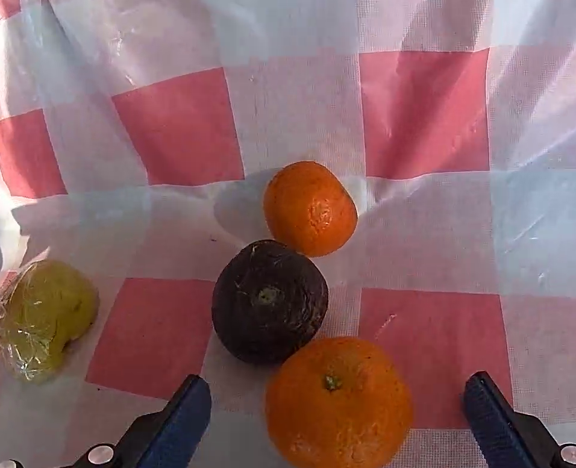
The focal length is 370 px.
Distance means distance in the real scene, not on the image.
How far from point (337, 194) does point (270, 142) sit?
44 millimetres

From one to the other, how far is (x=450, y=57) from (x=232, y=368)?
143 millimetres

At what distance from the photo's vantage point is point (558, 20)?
0.097 m

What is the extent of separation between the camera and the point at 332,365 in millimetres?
91

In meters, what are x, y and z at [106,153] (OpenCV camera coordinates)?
(-0.095, -0.044, 0.176)

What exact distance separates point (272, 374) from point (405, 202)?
0.092m

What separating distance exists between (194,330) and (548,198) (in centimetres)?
15.9

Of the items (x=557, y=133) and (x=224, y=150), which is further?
(x=224, y=150)

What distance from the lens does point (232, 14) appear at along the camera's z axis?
0.130 meters

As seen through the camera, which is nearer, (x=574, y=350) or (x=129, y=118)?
(x=574, y=350)

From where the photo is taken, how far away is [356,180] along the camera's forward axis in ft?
0.534

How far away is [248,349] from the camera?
12.1 cm

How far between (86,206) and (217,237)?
0.293 feet

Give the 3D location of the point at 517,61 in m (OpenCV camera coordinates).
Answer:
(0.085, -0.071, 0.114)

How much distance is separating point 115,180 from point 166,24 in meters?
0.088

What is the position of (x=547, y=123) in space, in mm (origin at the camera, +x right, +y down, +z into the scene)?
(104, -50, 121)

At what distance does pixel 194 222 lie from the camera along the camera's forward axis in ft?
0.605

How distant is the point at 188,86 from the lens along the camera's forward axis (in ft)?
0.500

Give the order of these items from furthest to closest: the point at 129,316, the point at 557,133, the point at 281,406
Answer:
the point at 129,316 → the point at 557,133 → the point at 281,406

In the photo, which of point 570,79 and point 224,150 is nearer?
point 570,79

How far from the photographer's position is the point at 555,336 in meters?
0.112

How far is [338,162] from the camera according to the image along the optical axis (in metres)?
0.161

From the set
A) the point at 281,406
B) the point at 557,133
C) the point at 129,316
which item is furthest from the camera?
the point at 129,316
